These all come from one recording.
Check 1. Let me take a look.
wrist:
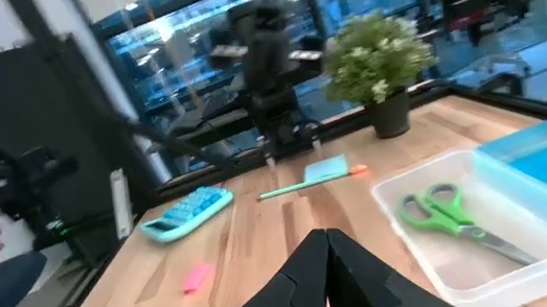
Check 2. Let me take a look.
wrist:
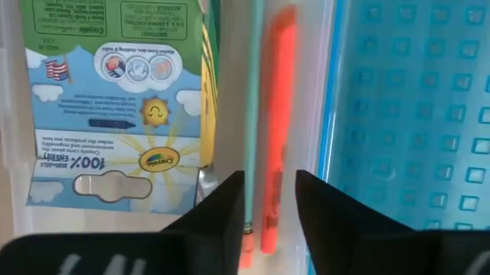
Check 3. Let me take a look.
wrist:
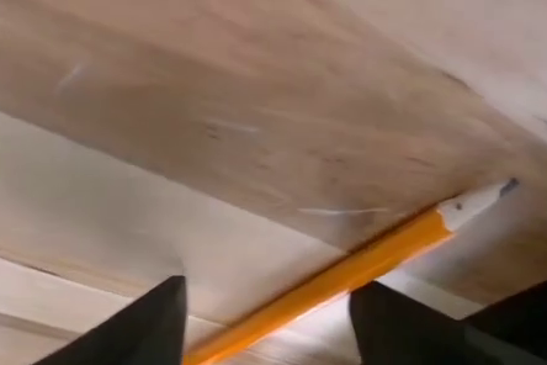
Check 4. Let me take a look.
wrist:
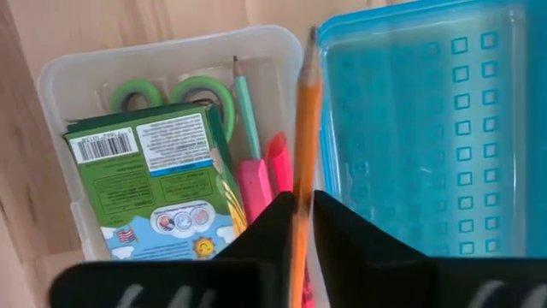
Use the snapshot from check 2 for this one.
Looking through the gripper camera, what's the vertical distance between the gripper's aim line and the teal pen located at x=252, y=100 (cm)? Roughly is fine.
Up by 3 centimetres.

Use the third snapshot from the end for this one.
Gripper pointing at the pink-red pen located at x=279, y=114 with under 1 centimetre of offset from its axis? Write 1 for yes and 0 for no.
0

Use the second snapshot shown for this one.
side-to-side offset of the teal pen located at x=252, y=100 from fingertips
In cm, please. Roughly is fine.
Left by 1 centimetre.

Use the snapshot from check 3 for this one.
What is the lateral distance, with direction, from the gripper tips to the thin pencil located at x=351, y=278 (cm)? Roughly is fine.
Right by 2 centimetres.

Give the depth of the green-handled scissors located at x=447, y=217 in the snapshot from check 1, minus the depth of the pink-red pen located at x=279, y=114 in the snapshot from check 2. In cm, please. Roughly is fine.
23 centimetres.

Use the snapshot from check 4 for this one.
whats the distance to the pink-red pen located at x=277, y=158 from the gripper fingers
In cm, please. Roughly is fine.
About 6 centimetres.

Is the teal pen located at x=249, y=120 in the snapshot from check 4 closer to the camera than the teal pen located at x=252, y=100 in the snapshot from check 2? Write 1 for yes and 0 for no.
0

